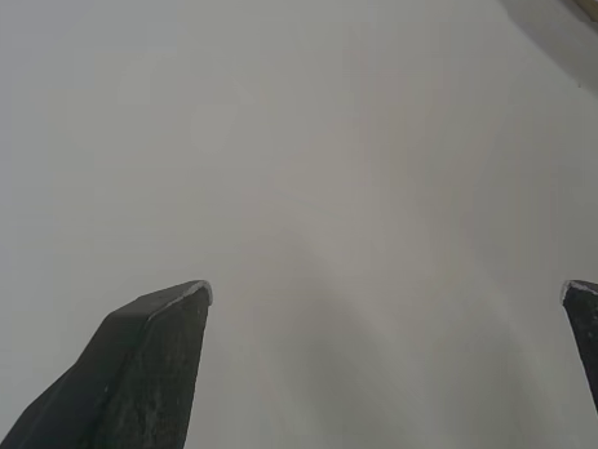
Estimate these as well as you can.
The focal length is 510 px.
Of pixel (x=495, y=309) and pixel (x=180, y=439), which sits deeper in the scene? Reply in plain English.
Pixel (x=495, y=309) is farther.
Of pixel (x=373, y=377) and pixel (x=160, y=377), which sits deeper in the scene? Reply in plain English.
Pixel (x=373, y=377) is farther.
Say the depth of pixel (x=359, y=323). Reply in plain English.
About 14.4 cm from the camera.
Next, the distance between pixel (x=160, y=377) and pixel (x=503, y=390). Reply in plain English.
Around 8.9 cm, point to point.
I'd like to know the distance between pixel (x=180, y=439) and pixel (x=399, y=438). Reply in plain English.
approx 6.9 cm
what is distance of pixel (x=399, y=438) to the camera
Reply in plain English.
About 13.1 cm.
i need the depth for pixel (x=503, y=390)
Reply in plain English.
Maybe 12.4 cm.
